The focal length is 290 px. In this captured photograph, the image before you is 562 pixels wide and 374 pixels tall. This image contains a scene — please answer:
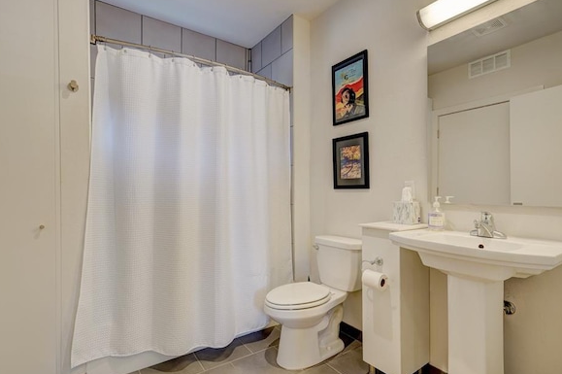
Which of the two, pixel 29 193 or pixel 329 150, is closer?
pixel 29 193

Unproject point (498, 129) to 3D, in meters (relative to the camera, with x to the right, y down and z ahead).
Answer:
(1.04, -0.27, 1.42)

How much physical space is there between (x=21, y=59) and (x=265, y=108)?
140 cm

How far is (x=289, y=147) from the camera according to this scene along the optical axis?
2.37 metres

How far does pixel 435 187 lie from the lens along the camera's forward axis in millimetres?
1620

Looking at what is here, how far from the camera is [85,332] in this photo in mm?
1481

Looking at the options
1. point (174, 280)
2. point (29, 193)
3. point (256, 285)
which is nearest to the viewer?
point (29, 193)

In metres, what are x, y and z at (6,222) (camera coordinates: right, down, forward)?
(-1.31, 0.17, 1.33)

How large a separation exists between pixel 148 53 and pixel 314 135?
1328 mm

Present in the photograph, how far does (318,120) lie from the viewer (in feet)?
7.74

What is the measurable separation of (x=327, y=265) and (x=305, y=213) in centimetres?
55

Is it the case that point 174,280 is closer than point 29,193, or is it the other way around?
point 29,193

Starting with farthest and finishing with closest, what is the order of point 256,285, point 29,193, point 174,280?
point 256,285 → point 174,280 → point 29,193

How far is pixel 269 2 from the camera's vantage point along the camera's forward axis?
7.18 feet

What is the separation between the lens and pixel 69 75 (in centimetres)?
147

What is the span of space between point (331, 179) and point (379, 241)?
2.48 ft

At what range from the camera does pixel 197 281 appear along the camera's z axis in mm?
1795

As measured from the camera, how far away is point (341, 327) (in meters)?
2.20

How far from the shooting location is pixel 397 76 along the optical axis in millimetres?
1799

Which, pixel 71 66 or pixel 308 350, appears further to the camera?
pixel 308 350

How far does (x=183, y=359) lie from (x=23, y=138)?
1543 millimetres

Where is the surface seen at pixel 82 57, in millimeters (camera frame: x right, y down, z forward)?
(-1054, -683, 1498)

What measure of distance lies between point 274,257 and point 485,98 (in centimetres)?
164
